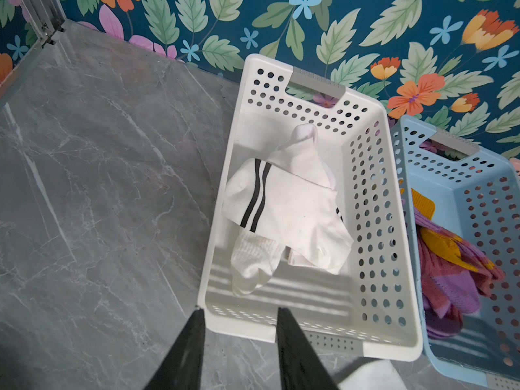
Give the depth of the white basket near (354,309) relative to the camera. Reply in plain English. Answer: The white basket near (354,309) lies at roughly 272mm from the camera.
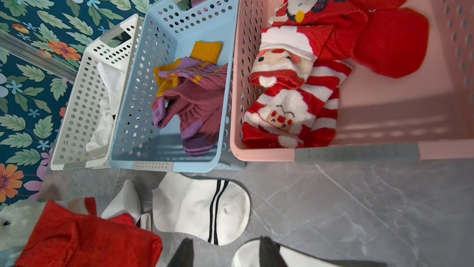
Give the depth of the pale blue perforated plastic basket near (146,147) relative to the camera. Reply in plain English. Answer: The pale blue perforated plastic basket lies at roughly 363mm from the camera.
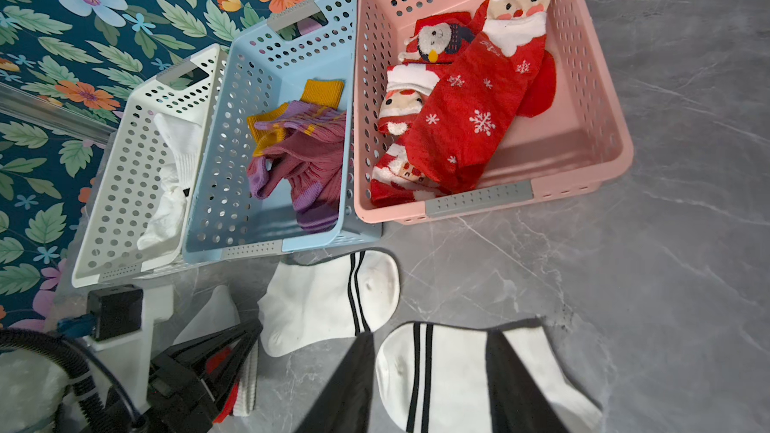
Give the depth of the pale blue perforated plastic basket near (237,226) relative to the camera. Reply in plain English. Answer: The pale blue perforated plastic basket near (237,226) lies at roughly 371mm from the camera.
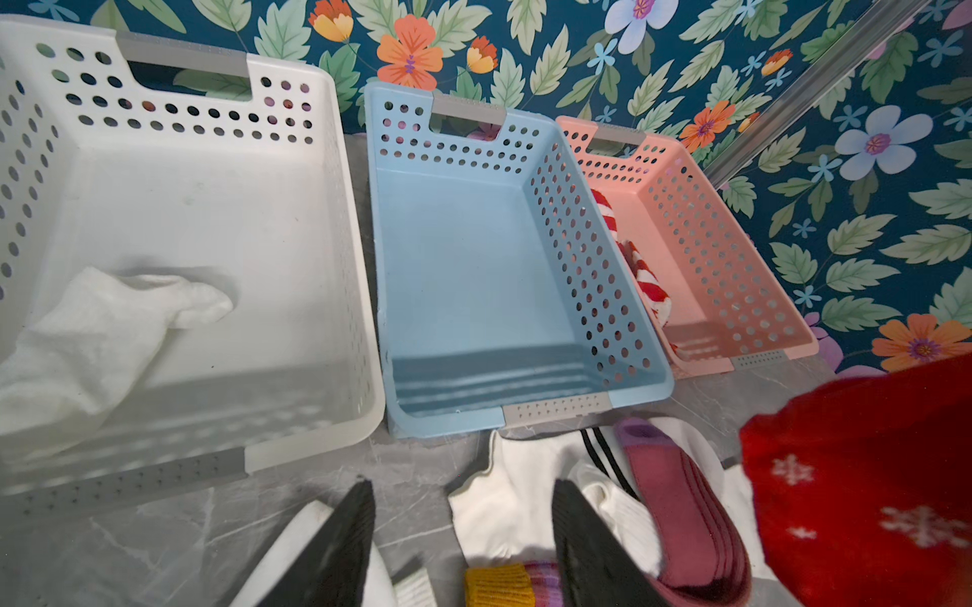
Give the depth of the blue basket near (518,338) relative to the camera. Reply in plain English. Answer: The blue basket near (518,338) lies at roughly 328mm from the camera.
